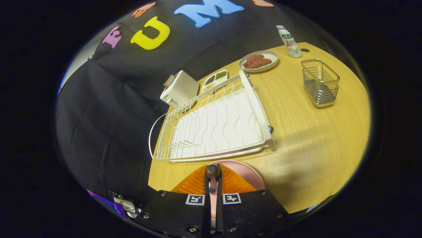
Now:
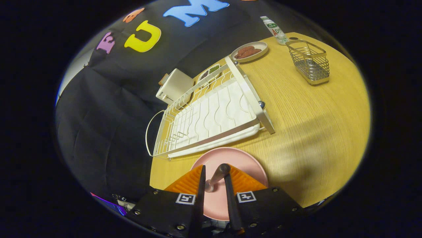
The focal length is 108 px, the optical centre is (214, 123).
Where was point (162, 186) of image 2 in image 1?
[162, 187]
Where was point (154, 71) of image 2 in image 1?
[158, 70]
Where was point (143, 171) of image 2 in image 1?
[141, 170]
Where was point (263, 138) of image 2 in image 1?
[266, 153]
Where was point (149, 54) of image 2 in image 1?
[155, 52]
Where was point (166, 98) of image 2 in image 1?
[171, 101]
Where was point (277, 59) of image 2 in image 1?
[286, 73]
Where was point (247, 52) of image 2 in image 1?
[257, 62]
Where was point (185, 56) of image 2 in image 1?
[192, 58]
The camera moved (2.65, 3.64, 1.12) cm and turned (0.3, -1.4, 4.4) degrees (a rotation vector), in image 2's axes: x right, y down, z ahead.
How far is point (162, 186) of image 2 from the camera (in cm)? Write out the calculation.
Same point in image 1: (162, 187)
Lens distortion: too large to triangulate
Estimated depth ≈ 33.8 cm
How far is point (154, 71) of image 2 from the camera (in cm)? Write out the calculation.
Same point in image 1: (158, 70)
Lens distortion: too large to triangulate
Estimated depth ≈ 62.5 cm
